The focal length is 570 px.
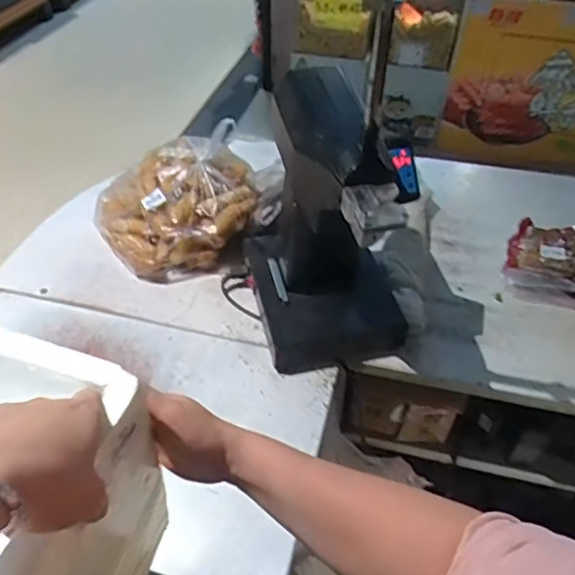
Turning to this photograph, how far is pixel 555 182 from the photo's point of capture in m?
1.120

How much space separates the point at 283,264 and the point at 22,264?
475mm

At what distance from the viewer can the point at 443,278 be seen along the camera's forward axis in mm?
1020

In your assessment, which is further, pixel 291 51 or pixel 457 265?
pixel 291 51

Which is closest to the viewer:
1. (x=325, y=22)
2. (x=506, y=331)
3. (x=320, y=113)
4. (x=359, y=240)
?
(x=359, y=240)

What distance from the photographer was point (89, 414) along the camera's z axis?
1.066 feet

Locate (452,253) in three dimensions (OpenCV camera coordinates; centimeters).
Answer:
(30.7, -6.3, 105.3)

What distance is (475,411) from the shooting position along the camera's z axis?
110.3 centimetres

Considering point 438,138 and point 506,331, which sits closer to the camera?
point 506,331

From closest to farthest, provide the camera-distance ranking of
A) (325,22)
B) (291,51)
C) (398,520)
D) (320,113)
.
(398,520) < (320,113) < (325,22) < (291,51)

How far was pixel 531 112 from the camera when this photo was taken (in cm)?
239.9

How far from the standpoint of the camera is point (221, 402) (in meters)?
0.833

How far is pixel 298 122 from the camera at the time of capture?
724mm

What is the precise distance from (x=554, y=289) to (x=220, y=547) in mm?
655

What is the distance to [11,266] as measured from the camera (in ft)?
3.321

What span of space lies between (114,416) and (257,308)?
585 mm

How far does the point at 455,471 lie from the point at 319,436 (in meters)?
0.487

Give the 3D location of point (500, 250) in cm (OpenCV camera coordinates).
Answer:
(38.9, -6.7, 103.8)

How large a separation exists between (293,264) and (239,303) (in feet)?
0.457

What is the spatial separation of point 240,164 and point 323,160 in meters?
0.418

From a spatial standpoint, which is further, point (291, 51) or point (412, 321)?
point (291, 51)

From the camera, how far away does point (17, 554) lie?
11.86 inches

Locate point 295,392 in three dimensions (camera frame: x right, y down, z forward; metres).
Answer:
(0.012, 0.156, 0.835)
